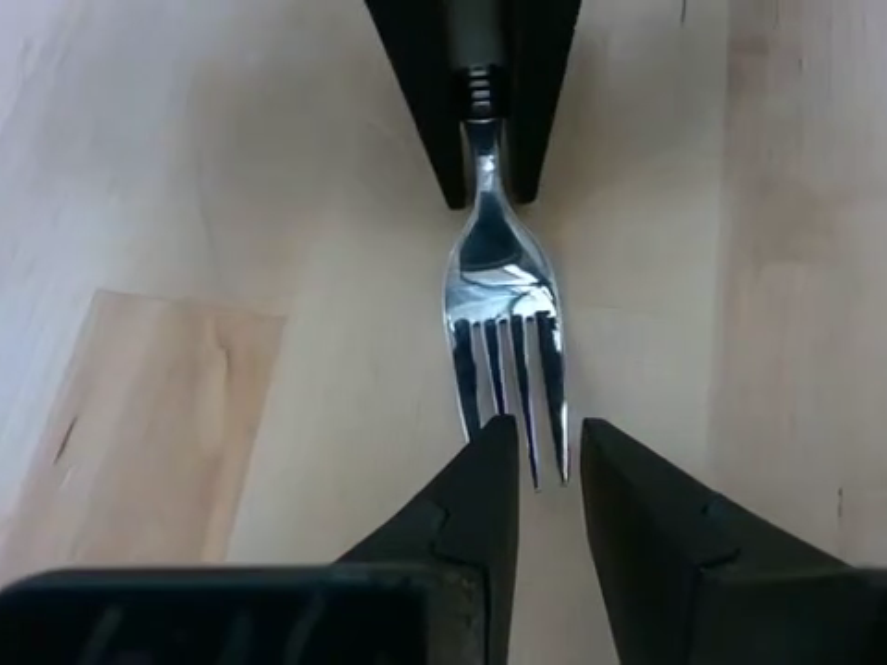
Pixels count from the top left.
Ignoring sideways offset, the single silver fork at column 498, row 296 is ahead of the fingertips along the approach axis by 1.9 centimetres.
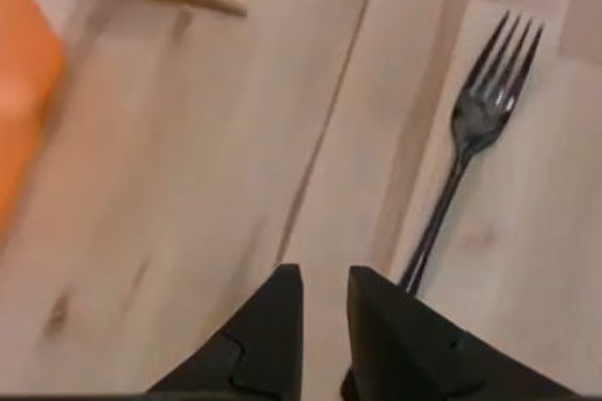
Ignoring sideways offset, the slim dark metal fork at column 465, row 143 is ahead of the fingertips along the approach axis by 12.4 centimetres.
